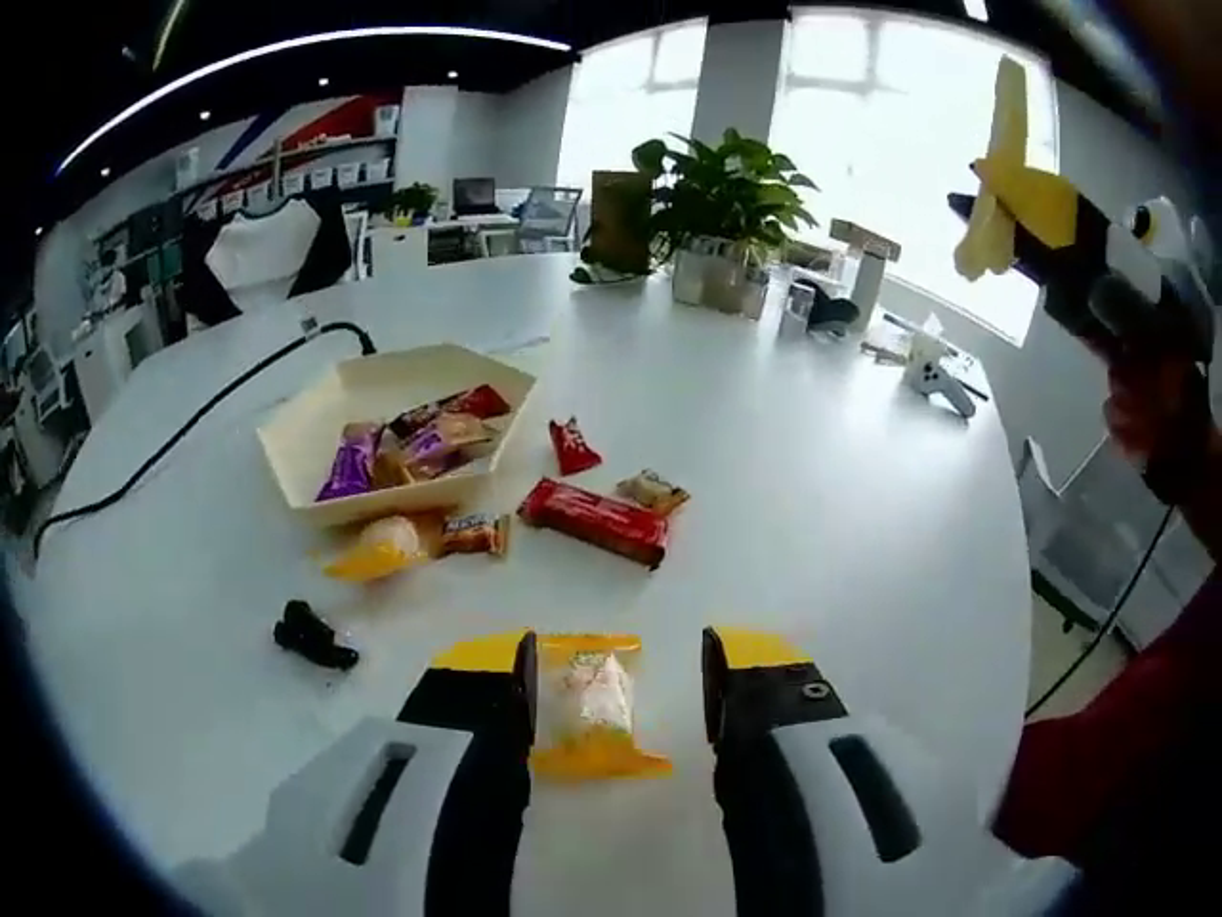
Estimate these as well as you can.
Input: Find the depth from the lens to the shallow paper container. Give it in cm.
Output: 30.3 centimetres
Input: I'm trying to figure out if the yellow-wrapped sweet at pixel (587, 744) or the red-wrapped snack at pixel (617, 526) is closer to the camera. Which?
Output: the yellow-wrapped sweet
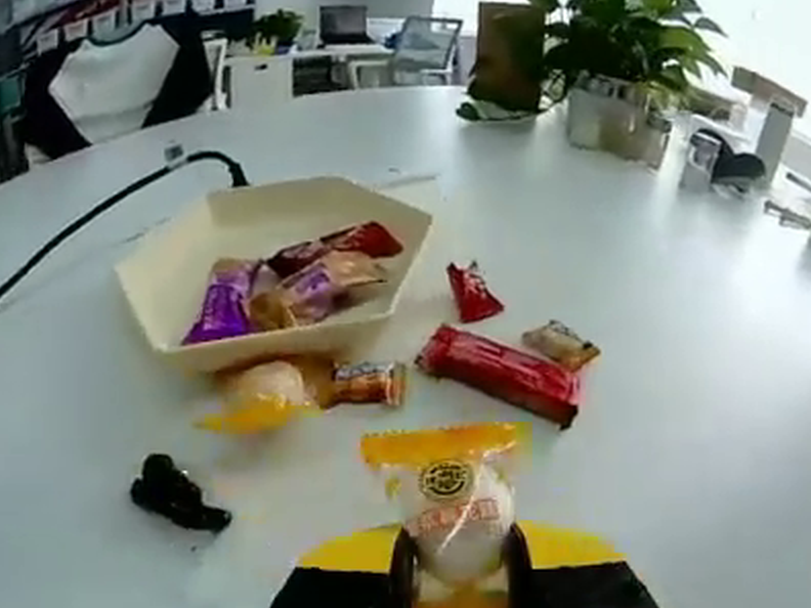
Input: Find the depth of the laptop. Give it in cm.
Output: 236.5 centimetres
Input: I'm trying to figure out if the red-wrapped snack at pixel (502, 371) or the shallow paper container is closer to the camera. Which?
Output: the red-wrapped snack
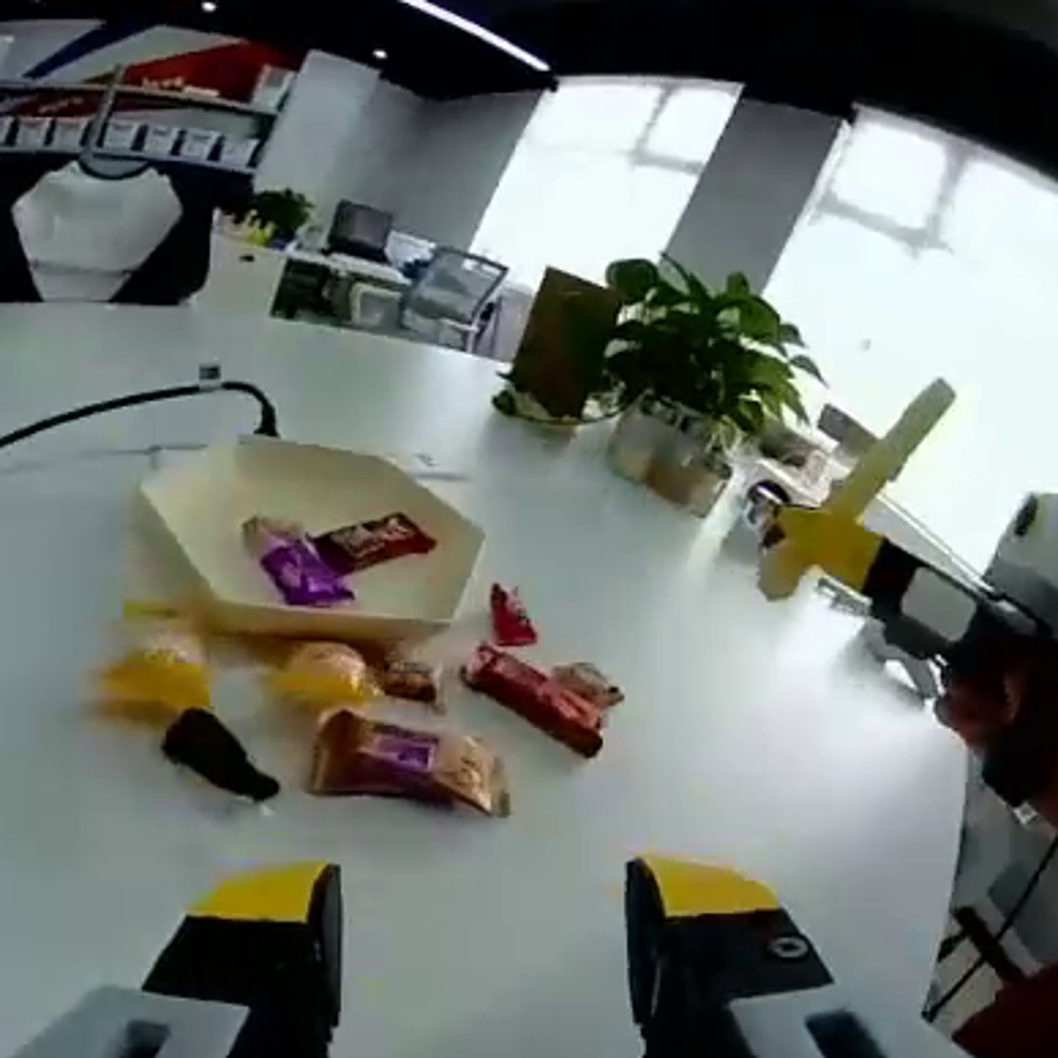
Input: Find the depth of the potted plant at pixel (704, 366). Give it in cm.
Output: 73.9 centimetres
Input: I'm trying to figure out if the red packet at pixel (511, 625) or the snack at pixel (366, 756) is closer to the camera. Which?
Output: the snack
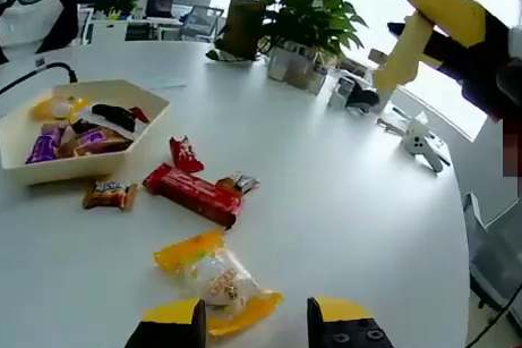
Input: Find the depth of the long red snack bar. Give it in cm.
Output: 18.0 centimetres
